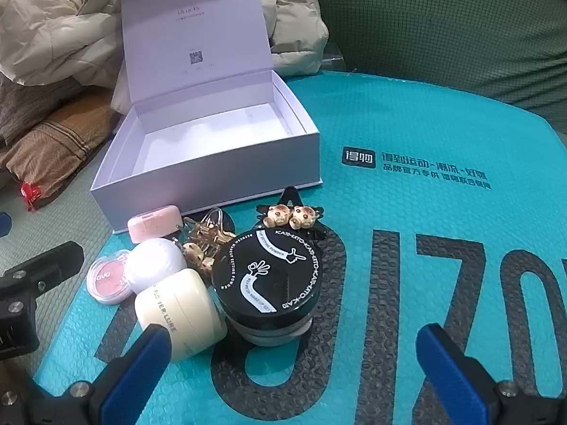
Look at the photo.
Who's closer to the camera, the cream jar at pixel (181, 313) or the pink blush compact? Return JSON.
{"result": "cream jar"}
Ignore everything else; how wide is the black jar at pixel (267, 282) (centimeters)? Return JSON.
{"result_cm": 6.4}
Depth to the open white box, please. I need it in centimeters. Return JSON.
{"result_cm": 23.8}
Distance of the pink jar at pixel (152, 222) from the lens (centimeters)? Return JSON.
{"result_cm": 22.0}
Which object lies further away from the lens, the teal mailer or the black jar at pixel (267, 282)? Return JSON.
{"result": "teal mailer"}
Measure the straight-line distance from the white round case at pixel (154, 265) to the cream jar at pixel (181, 313). I need it in centimeters. Return JSON.
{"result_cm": 5.7}
Between the open white box at pixel (210, 158) and the teal mailer at pixel (438, 195), how far is it (centimeters)? Return JSON.
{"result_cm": 23.0}
